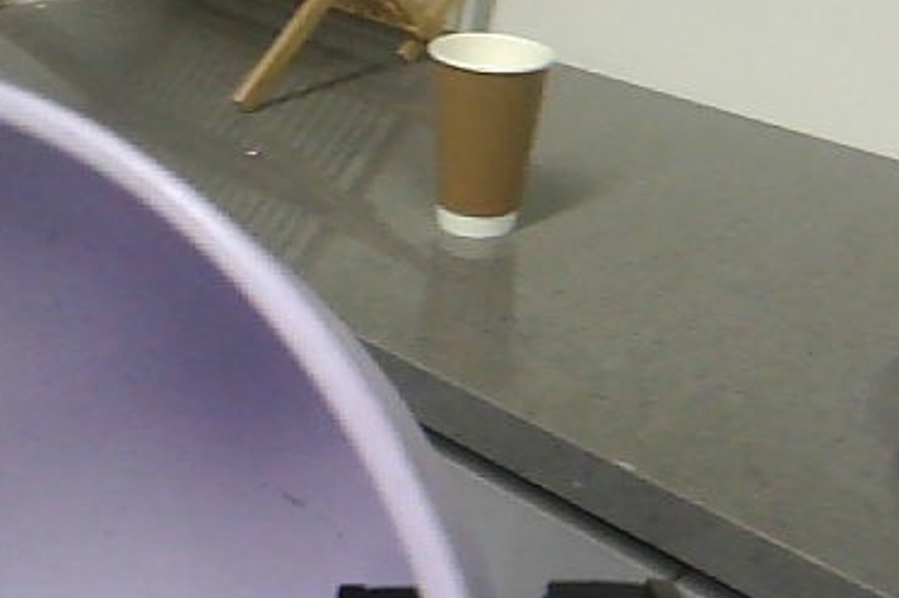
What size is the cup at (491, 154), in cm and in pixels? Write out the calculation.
Physical size ≈ 14.9 cm
Endpoints: (491, 34), (491, 237)
Size in pixels = 237 - 34 = 203 px
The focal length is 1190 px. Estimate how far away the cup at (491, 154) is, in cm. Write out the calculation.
Distance = focal length * physical size / size in pixels = 1190 * 14.9 / 203 = 87.3 cm
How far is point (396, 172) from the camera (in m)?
0.99
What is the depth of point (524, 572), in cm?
73.6
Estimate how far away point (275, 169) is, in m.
0.97
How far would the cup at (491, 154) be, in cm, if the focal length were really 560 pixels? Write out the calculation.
Distance = focal length * physical size / size in pixels = 560 * 14.9 / 203 = 41.1 cm
